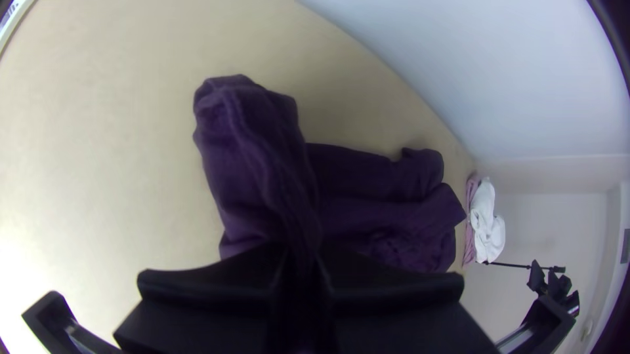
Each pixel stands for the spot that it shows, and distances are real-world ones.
(1) What's the spatial distance between the spot at pixel (345, 24) and the spot at pixel (432, 18)? Tell me briefly.
Solution: Close to 177 millimeters.
(2) What's the spatial distance between the spot at pixel (217, 32) and the spot at pixel (150, 104)? Tell me briefly.
Solution: Close to 98 millimeters.
(3) What's the spatial distance between the spot at pixel (205, 200) and the spot at pixel (462, 113)? Tell me briefly.
Solution: Close to 743 millimeters.
(4) Estimate the extra distance from the camera to the spot at pixel (345, 24) compared with the spot at pixel (150, 104). Tell me briefly.
Solution: I'd say 216 millimeters.
